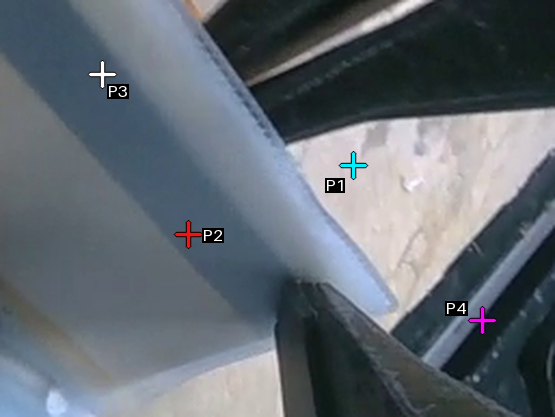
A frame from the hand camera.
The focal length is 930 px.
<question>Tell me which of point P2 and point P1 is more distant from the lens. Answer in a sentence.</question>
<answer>Of point P2 and point P1, the one sitting further away is point P1.</answer>
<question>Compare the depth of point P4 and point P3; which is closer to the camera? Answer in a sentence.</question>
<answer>Looking at point P4 and point P3, what sits nearer the lens is point P3.</answer>
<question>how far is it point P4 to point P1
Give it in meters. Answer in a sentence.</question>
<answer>The Euclidean distance from point P4 to point P1 measures 0.098 meters.</answer>
